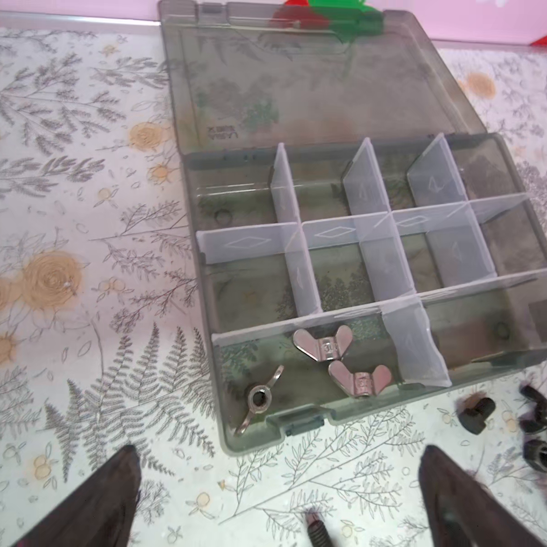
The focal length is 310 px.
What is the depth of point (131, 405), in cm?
22.3
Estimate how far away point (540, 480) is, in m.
0.261
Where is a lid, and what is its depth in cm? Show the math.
Position in the image: (298, 74)
Endpoints: (170, 77), (439, 58)
Apparent size = sqrt((439 - 170)**2 + (77 - 58)**2) = 270 px
True size ~ 29.9 cm
Distance = focal length * true size / apparent size = 310 * 29.9 / 270 = 34.3 cm
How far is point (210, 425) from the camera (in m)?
0.229
